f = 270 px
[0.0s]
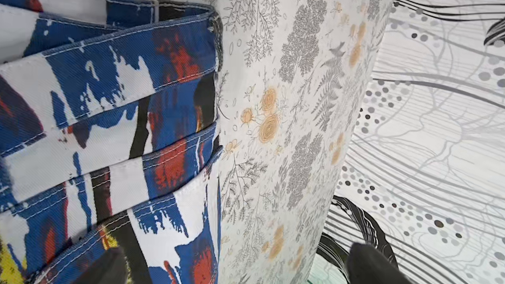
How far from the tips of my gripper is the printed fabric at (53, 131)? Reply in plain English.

Straight-line range from the fingertips to the printed fabric at (53, 131): 113 millimetres.

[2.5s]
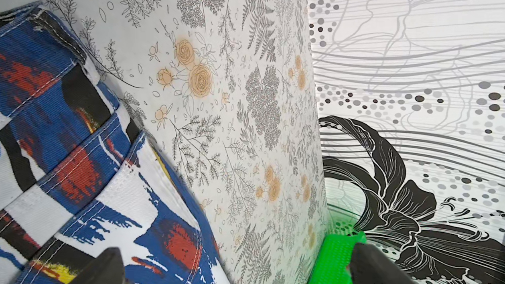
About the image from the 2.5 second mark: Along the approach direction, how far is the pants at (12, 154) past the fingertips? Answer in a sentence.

The gripper's remaining advance to be level with the pants at (12, 154) is 78 millimetres.

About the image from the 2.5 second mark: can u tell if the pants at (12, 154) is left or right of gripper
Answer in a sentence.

In the photo, the pants at (12, 154) are found to the left of the gripper.

